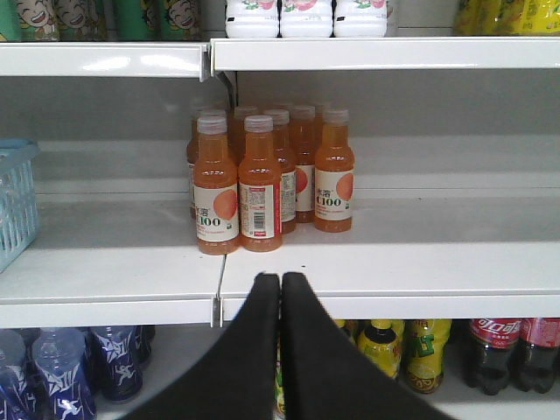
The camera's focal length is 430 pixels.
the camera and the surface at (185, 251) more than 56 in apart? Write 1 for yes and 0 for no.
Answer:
0
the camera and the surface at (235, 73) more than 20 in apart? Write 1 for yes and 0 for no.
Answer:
1
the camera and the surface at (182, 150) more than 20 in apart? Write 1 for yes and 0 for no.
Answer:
1
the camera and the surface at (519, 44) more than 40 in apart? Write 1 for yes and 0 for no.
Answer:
0
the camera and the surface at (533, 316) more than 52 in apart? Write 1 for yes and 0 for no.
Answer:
0
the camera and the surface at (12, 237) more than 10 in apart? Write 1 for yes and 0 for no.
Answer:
1
